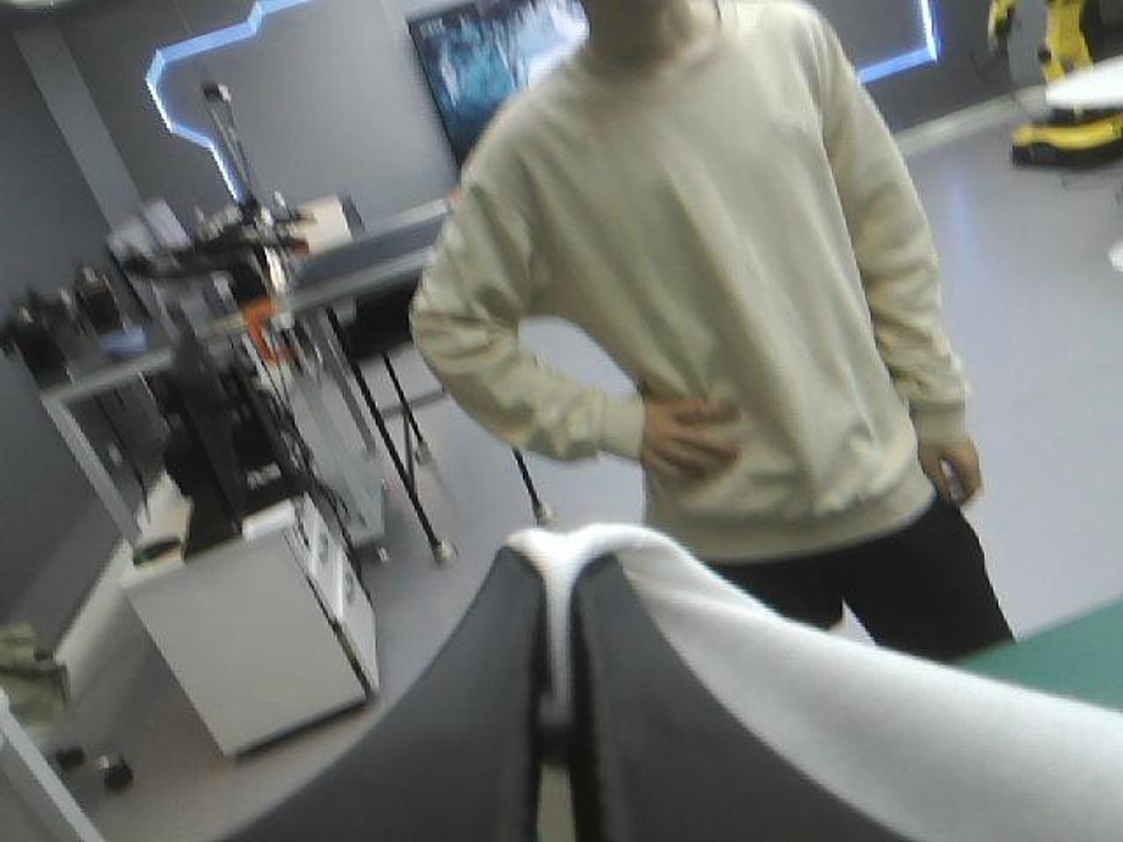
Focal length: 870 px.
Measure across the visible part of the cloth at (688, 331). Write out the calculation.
Real size ≈ 57.2 cm
Edge pixels: (599, 69), (765, 557)
Apparent size = √((765 - 599)² + (557 - 69)²) = 515 px
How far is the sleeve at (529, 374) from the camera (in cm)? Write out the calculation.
Real size ≈ 28.5 cm
Edge pixels: (442, 235), (582, 458)
Apparent size = √((582 - 442)² + (458 - 235)²) = 263 px
Depth = focal length · real size / apparent size = 870 · 28.5 / 263 = 94.3 cm
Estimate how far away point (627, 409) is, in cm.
94.9
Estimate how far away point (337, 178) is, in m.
4.241
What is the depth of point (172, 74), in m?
4.008
